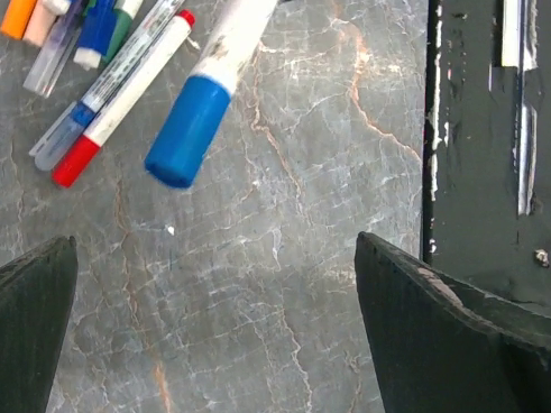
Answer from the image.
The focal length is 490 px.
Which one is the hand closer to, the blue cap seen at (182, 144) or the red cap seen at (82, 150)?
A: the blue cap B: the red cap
A
